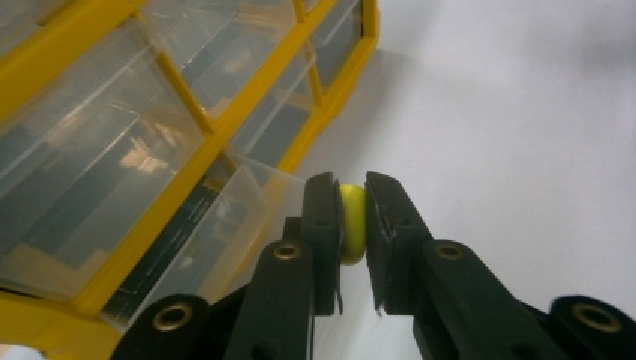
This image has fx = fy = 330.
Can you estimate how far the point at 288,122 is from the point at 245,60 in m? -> I'd say 0.087m.
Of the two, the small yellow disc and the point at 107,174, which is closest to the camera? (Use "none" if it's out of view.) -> The nearer one is the small yellow disc.
